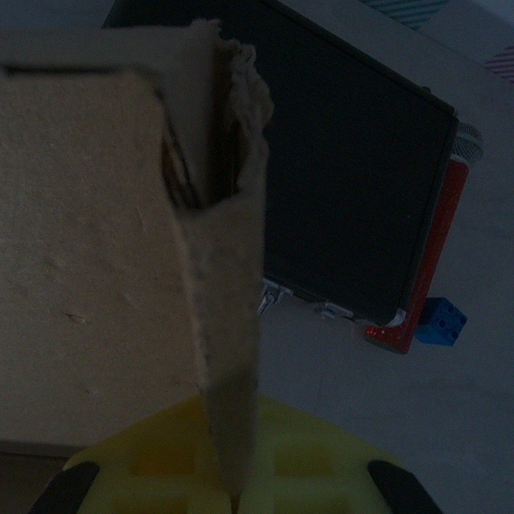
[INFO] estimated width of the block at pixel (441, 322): 0.038 m
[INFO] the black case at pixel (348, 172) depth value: 0.329 m
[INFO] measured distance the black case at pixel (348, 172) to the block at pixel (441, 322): 0.162 m
